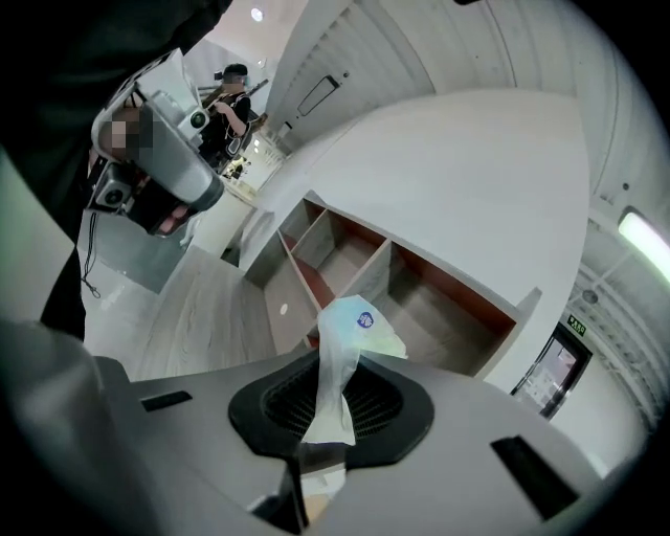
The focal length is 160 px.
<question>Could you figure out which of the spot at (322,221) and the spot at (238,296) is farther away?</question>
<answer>The spot at (238,296)</answer>
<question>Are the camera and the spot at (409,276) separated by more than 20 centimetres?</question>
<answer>Yes</answer>
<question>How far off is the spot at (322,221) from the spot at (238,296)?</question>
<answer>Roughly 53 centimetres</answer>
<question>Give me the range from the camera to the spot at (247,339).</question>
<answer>Roughly 52 centimetres</answer>
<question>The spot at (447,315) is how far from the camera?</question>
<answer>Roughly 28 centimetres</answer>
